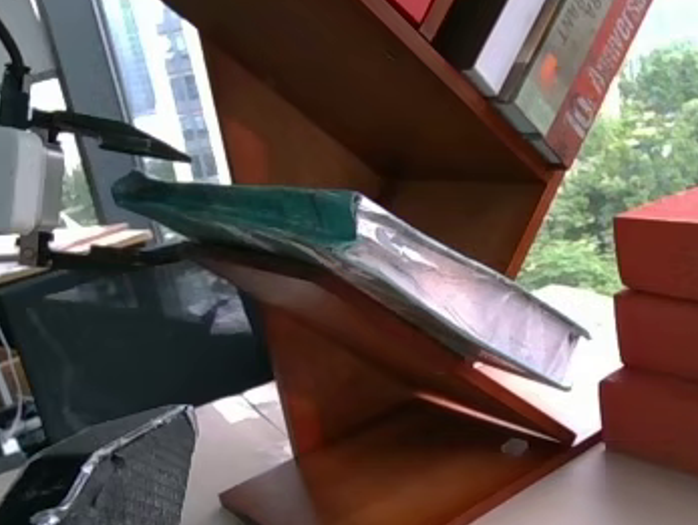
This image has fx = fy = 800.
- the spot at pixel (670,435) z-depth: 47.2cm
- Euclidean distance the spot at pixel (670,435) to the spot at pixel (107,131): 38.5cm
- distance from the spot at pixel (630,298) to the spot at pixel (228,445): 35.7cm
- spatial distance the spot at pixel (230,61) to the spot at pixel (568,25): 21.2cm
- greater camera distance (the spot at pixel (228,445), the spot at pixel (568,25)): The spot at pixel (228,445)
- viewer distance to the spot at pixel (230,61): 52.6cm
